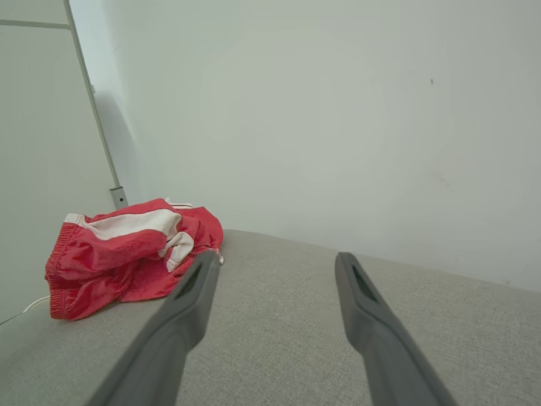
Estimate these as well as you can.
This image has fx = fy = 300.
Check whether the width of the garment is under 3 inches.
=> no
